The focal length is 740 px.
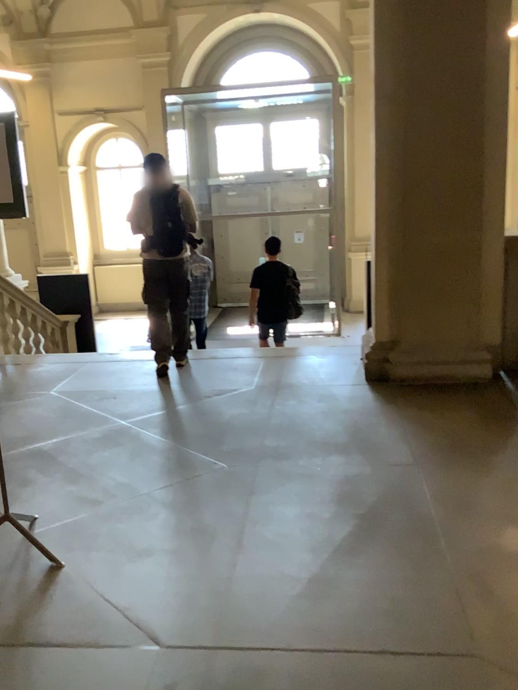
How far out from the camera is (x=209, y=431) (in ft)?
15.1

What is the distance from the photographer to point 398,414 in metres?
4.82

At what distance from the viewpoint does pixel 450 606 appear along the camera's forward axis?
8.57 feet

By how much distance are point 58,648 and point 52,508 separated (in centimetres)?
117

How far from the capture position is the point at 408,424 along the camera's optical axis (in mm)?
4604

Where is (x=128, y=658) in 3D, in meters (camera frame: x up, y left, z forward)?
(-1.03, 0.43, 2.38)

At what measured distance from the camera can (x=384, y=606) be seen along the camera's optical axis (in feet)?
8.60

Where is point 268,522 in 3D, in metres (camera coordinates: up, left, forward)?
(-0.80, -0.05, 3.32)

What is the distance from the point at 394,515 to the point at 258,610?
96 centimetres

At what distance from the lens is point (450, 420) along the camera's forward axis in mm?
4655

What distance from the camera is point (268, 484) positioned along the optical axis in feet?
12.3

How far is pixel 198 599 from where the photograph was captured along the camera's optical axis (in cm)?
271

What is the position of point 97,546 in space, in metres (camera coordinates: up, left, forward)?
(-0.88, 0.70, 3.16)

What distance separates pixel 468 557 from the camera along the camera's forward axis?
9.67ft
